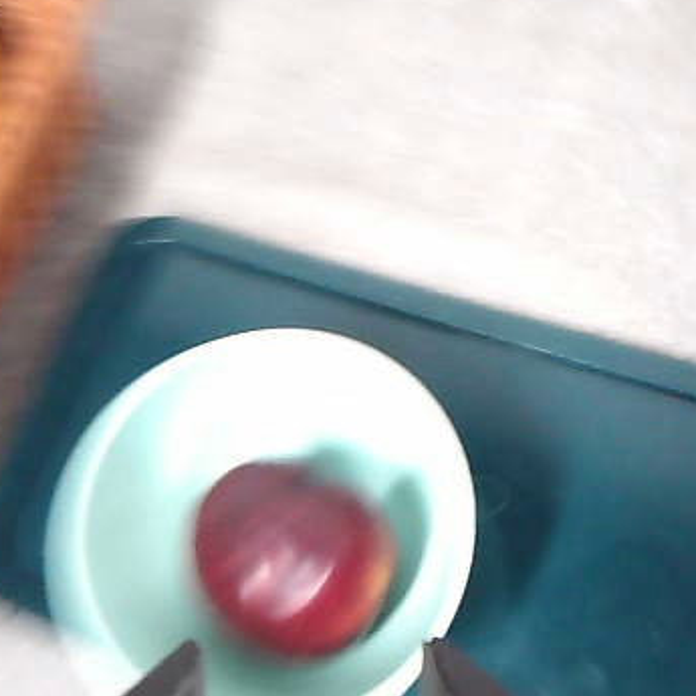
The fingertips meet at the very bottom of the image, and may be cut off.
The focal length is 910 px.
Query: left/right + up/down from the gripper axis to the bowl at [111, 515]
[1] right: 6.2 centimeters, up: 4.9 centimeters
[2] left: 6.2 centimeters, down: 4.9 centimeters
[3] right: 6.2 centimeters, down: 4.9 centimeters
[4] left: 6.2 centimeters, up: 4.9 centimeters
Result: [2] left: 6.2 centimeters, down: 4.9 centimeters
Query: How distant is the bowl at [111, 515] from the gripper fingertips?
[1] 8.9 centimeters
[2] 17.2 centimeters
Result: [2] 17.2 centimeters
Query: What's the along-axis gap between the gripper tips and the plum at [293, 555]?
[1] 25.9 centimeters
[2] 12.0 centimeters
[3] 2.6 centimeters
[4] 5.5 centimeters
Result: [2] 12.0 centimeters
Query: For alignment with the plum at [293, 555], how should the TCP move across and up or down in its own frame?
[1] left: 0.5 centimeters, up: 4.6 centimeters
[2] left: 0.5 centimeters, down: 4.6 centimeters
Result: [2] left: 0.5 centimeters, down: 4.6 centimeters
